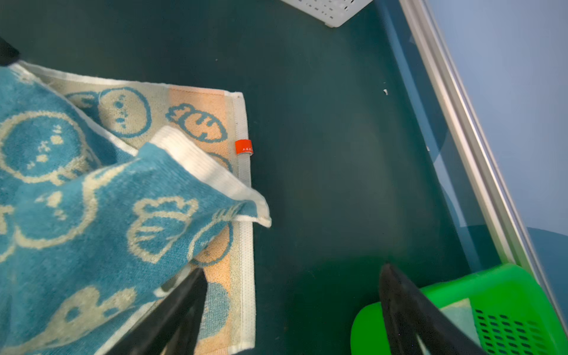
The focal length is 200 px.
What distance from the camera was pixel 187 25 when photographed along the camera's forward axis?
255 millimetres

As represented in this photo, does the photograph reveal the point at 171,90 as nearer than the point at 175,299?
No

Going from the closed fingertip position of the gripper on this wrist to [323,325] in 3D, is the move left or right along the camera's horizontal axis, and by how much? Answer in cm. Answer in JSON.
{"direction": "right", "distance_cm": 4.3}

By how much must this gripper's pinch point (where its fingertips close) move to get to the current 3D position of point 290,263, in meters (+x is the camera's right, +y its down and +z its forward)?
(0.007, 0.055, 0.132)

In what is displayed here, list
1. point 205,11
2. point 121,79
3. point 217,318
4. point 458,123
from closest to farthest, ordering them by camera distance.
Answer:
1. point 217,318
2. point 121,79
3. point 205,11
4. point 458,123

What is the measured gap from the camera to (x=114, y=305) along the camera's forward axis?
147 mm

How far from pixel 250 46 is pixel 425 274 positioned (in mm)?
408

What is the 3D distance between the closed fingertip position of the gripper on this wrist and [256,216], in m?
0.104

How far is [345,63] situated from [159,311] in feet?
1.285

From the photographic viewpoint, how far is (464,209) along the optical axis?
35.3cm

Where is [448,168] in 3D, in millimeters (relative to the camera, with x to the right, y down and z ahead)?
(301, 8, 367)

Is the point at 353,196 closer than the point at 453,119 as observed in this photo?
Yes

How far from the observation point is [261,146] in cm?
25.1

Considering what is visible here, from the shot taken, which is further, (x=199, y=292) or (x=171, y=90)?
(x=171, y=90)

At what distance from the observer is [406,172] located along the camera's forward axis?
346 mm

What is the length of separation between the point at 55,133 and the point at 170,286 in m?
0.141

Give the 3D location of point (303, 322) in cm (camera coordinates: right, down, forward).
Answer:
(1.9, 16.0, 21.5)

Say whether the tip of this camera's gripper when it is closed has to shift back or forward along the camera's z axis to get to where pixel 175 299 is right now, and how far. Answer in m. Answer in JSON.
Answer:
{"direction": "back", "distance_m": 0.022}

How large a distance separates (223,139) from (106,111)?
0.112 m

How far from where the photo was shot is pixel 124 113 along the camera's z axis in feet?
0.658

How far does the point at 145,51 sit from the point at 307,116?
20.9 centimetres

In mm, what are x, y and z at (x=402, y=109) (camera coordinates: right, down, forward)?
(230, -101, 391)

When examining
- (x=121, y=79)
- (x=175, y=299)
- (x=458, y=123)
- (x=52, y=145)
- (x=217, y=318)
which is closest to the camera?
(x=175, y=299)

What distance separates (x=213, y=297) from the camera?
0.620 ft

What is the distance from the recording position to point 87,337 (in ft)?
0.480

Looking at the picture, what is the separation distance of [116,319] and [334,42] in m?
0.440

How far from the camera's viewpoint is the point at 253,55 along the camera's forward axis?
0.283 metres
